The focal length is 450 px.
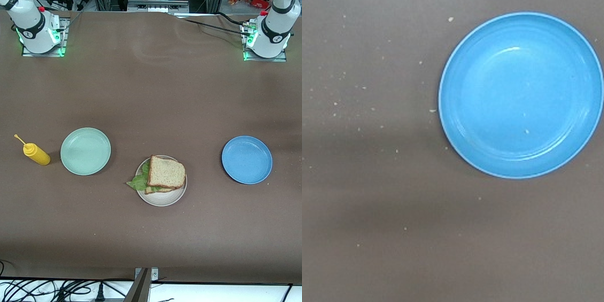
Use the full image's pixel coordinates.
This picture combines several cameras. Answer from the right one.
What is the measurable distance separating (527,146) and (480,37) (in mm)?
148

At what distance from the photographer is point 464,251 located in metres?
0.608

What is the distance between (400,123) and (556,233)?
26.0 centimetres

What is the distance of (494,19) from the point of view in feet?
1.672

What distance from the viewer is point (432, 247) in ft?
1.975

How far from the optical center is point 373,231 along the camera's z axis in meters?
0.589

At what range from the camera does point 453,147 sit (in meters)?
0.570

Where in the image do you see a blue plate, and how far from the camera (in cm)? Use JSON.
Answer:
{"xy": [521, 94], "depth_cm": 55.4}

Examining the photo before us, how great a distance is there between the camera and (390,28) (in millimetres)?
526

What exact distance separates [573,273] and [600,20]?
0.339 metres

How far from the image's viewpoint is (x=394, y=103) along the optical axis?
549mm

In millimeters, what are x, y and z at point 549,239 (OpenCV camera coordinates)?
(130, 121, 614)

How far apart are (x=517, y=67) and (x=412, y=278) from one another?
31.5 cm

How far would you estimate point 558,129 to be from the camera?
0.568 m

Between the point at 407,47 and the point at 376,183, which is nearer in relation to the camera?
the point at 407,47

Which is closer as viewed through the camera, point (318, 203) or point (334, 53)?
point (334, 53)

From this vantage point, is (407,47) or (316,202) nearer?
(407,47)

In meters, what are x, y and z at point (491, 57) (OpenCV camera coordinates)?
(0.044, -0.111, 0.539)
